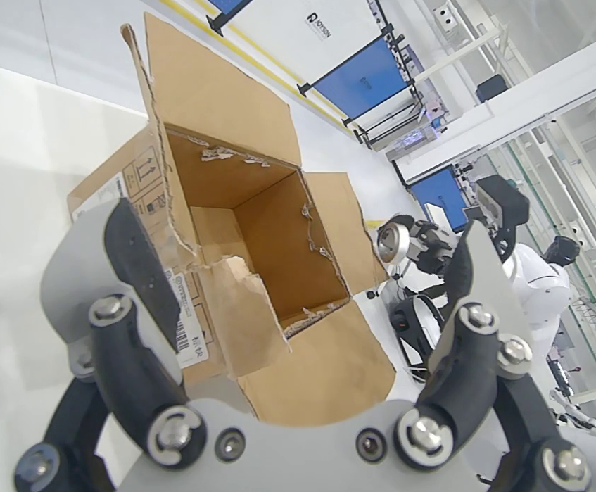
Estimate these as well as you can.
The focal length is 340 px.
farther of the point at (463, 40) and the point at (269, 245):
point at (463, 40)
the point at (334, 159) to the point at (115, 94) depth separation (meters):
2.41
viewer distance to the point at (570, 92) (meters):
5.20
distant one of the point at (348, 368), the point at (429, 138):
point at (429, 138)
